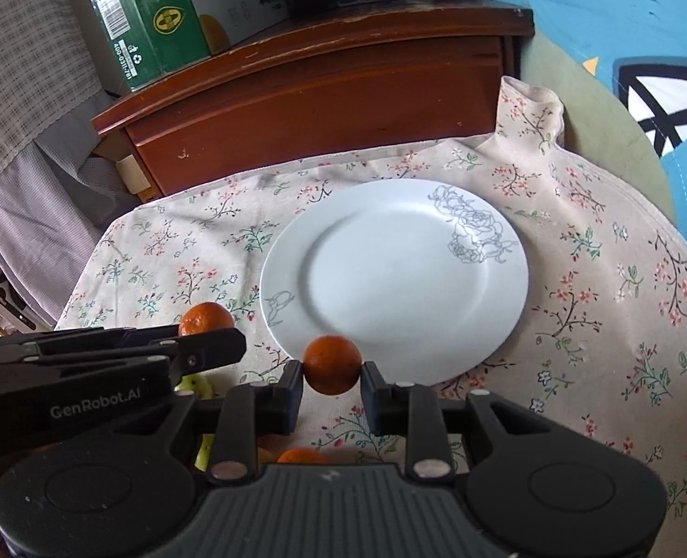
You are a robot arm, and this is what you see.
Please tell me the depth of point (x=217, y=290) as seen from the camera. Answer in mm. Point (x=217, y=290) has a depth from the camera of 294mm.
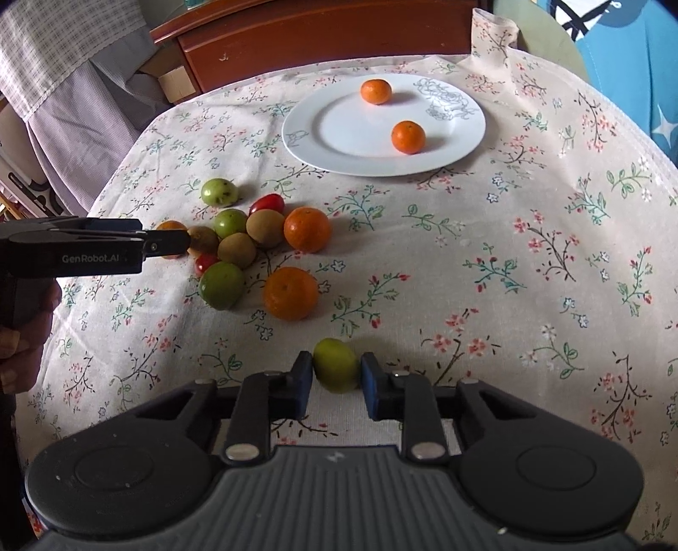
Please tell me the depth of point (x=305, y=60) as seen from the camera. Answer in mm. Point (x=305, y=60) has a depth from the camera of 371mm.
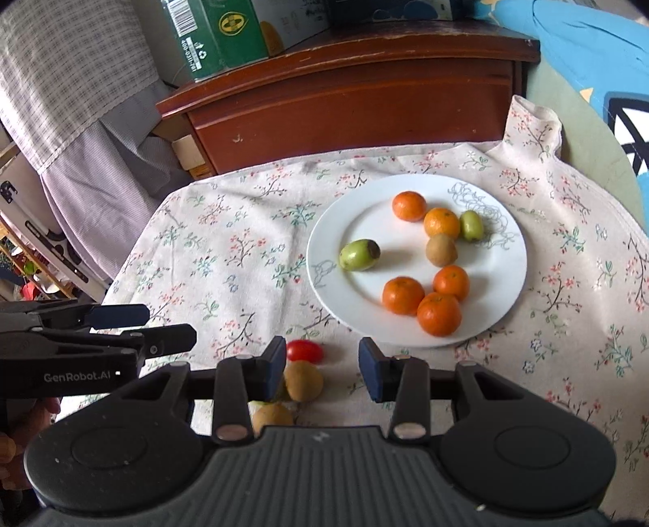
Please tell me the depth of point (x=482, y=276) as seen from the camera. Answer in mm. Point (x=482, y=276) has a depth from the camera of 231mm.
